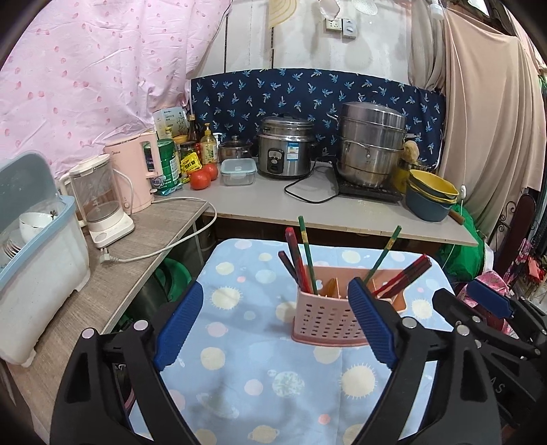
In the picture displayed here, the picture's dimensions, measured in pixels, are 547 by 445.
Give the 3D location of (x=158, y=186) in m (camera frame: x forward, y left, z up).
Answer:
(0.730, 0.455, 0.140)

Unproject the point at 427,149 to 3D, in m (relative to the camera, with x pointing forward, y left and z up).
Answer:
(0.838, -0.805, 0.380)

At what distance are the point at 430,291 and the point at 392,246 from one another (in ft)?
1.116

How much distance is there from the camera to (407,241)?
69.5 cm

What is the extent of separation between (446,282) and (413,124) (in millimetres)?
846

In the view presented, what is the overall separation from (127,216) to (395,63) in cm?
148.4

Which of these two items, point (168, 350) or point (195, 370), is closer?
point (168, 350)

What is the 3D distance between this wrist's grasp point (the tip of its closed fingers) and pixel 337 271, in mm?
216

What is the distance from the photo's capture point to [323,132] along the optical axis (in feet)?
3.385

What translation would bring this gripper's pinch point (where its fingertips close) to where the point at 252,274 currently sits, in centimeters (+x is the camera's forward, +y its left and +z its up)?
(36.2, 5.2, -9.2)

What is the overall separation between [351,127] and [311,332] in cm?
69.7

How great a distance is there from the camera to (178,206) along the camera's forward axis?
0.632 metres

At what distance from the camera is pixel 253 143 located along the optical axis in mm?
1139

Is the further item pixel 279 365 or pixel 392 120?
pixel 392 120

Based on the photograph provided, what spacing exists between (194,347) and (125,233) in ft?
1.201

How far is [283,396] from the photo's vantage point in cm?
24.9

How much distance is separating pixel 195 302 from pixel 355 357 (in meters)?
0.342

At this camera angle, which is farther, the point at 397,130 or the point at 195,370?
the point at 397,130

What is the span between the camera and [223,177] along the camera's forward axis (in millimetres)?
823

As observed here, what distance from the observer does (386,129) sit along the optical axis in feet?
2.057

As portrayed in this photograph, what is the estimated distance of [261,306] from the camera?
41.5cm

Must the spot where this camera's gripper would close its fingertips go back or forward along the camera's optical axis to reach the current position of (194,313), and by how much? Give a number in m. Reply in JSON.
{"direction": "back", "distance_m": 0.034}

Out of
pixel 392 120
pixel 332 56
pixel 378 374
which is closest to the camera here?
pixel 378 374

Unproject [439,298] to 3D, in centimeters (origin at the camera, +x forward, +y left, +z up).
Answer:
(11.3, -12.4, -5.7)

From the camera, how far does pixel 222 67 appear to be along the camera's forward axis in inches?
38.75

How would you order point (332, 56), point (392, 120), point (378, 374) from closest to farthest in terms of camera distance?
point (378, 374)
point (392, 120)
point (332, 56)

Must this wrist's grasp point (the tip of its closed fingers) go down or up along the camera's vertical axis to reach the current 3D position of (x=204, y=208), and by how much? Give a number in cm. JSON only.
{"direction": "up", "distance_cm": 7.8}
